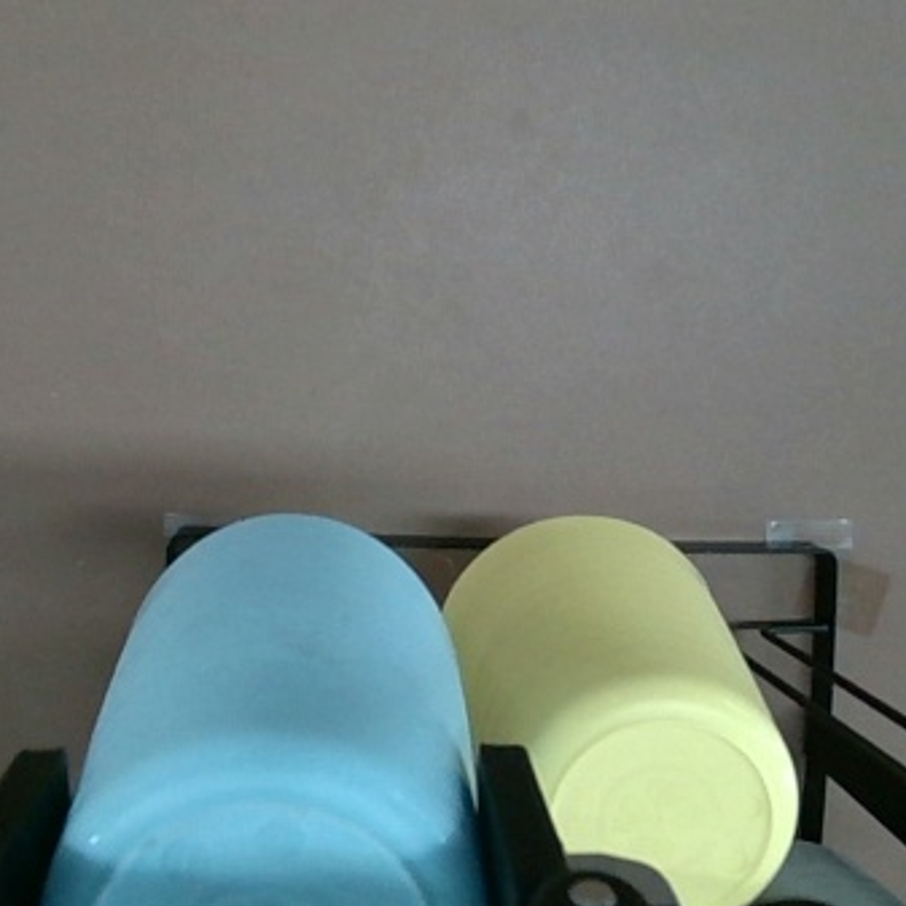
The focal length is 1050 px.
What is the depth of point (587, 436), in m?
0.36
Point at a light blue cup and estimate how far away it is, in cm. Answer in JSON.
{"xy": [267, 869], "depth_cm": 12.6}
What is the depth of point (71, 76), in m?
0.35
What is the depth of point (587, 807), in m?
0.20
